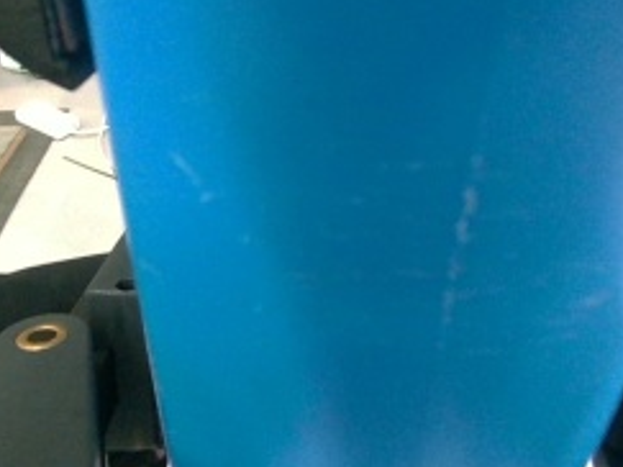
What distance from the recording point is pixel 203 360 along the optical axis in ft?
0.187

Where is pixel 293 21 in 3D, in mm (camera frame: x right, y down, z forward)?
(-1, -14, 36)

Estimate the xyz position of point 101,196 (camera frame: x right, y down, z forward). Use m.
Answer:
(-0.537, -0.095, 1.384)

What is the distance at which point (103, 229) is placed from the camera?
128.6 cm

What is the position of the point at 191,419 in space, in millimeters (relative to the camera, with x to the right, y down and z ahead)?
(-14, 21, 64)

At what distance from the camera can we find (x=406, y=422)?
57 millimetres

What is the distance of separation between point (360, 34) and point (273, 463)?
1.85 inches

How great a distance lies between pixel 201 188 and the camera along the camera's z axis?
0.045 metres

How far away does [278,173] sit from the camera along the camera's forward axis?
43mm

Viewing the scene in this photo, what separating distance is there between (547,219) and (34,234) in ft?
4.656

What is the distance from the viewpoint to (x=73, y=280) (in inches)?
15.55

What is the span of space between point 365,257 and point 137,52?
24mm

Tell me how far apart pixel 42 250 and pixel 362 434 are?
4.428 feet

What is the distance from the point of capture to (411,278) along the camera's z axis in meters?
0.048

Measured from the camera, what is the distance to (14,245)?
4.149 feet

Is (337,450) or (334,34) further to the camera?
(337,450)

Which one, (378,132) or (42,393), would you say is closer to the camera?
(378,132)

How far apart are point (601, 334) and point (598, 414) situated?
0.015 m

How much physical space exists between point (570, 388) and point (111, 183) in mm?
1471

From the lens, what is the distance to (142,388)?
81 mm
